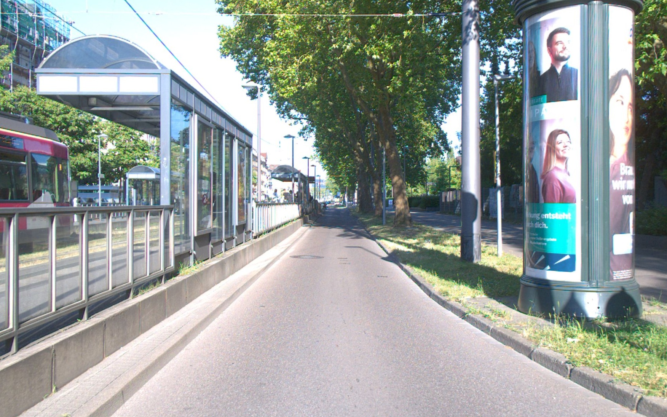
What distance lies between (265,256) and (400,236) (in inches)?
445

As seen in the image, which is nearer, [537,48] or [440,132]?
[537,48]

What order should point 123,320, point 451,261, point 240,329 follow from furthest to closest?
point 451,261
point 240,329
point 123,320

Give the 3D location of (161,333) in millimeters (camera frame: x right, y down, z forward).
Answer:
(-1831, 1266, 6604)

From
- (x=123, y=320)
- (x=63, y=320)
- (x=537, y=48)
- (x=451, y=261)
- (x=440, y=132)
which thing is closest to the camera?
(x=63, y=320)

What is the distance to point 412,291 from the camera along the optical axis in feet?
37.4

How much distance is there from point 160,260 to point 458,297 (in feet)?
15.3

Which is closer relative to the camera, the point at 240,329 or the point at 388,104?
the point at 240,329

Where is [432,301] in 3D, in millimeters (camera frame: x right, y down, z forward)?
(1664, 1491, 10360)

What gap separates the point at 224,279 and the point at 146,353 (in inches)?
213

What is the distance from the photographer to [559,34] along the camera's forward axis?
26.6 feet

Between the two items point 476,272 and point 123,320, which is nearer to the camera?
point 123,320

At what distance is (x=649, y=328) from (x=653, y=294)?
10.2ft

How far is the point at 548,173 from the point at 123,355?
574 cm

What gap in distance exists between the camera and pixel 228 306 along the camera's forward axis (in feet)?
29.8

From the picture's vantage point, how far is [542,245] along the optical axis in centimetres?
838

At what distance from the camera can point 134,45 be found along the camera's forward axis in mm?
8407

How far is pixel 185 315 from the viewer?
775 cm

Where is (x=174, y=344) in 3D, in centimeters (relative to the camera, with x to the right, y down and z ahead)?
(-160, 130, 623)

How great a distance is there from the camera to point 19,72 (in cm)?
5380

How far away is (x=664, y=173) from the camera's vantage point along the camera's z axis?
15806 millimetres

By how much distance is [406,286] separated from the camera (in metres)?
12.2

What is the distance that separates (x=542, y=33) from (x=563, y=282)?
3221 mm
